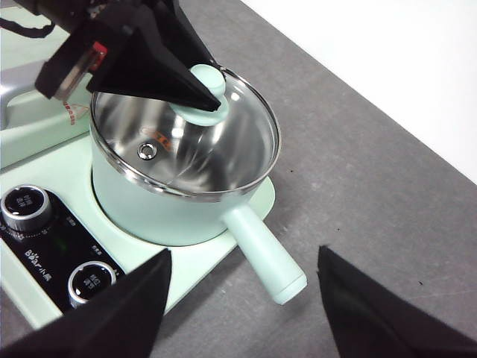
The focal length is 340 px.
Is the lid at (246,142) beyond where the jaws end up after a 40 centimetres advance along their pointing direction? no
